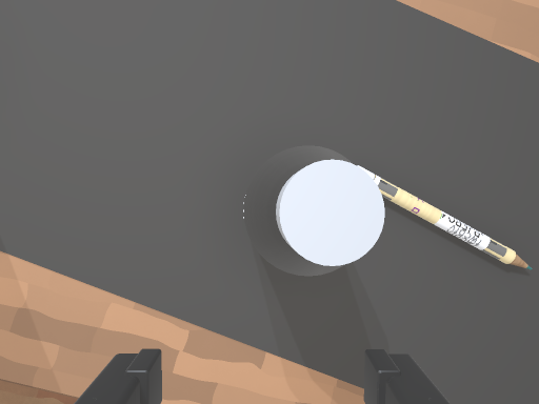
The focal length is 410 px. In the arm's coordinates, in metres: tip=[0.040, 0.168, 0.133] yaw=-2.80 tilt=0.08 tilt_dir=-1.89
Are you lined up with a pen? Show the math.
Pen: at (447, 222)
Spot straight below the gripper: (254, 299)
Gap right in the picture ≈ 0.116 m
Gap up in the picture ≈ 0.049 m
Picture right, in the arm's axes = (cos(yaw), sin(yaw)) = (cos(-2.80), sin(-2.80)) = (-0.942, -0.335)
Picture up, in the arm's axes = (-sin(yaw), cos(yaw)) = (0.335, -0.942)
Move = gap right × picture right + gap up × picture up = 0.116 × (-0.942, -0.335) + 0.049 × (0.335, -0.942) = (-0.093, -0.085) m
Target = tip + move = (0.040, 0.168) + (-0.093, -0.085) = (-0.053, 0.083) m
Distance to move = √((-0.093)² + (-0.085)²) = 0.126 m
Lined up (within 0.02 m)? 0.126 ≥ 0.02, so no
